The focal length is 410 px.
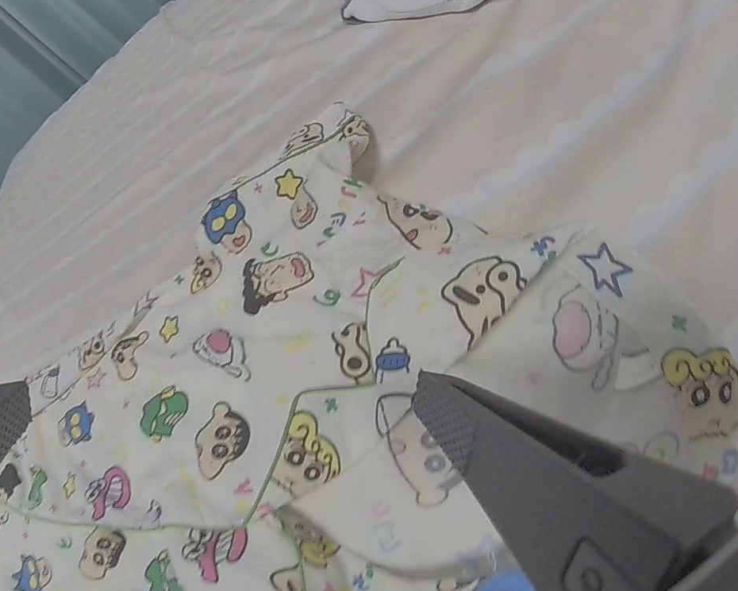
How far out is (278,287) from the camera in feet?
0.933

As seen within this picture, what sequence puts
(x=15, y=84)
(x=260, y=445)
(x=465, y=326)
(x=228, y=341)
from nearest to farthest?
(x=465, y=326), (x=260, y=445), (x=228, y=341), (x=15, y=84)

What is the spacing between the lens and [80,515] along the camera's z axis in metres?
0.273

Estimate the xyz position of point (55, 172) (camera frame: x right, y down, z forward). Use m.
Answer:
(-0.646, -0.234, 0.661)

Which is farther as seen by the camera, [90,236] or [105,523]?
[90,236]

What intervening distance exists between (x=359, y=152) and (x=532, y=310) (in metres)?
0.163

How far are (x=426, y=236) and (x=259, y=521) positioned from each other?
0.609ft

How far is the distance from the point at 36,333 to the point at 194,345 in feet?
1.017

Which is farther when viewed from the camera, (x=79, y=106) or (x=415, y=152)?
(x=79, y=106)

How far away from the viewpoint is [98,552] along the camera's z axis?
250 millimetres

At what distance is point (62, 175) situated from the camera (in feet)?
2.069

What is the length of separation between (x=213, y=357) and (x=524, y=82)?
0.296 m

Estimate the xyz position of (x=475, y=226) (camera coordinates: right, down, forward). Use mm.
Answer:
(64, -38, 252)

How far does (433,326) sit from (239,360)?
137 millimetres

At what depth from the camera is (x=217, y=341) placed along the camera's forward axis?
295 mm

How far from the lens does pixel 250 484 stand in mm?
243

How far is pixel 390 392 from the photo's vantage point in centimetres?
22.6

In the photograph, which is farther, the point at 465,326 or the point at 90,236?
the point at 90,236

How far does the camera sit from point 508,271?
0.680ft

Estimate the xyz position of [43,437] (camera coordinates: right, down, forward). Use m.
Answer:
(-0.303, 0.165, 0.327)

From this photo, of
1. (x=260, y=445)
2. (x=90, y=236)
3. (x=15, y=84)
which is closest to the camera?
(x=260, y=445)

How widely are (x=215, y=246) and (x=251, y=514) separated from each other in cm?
19.9

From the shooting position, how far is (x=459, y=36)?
1.036ft
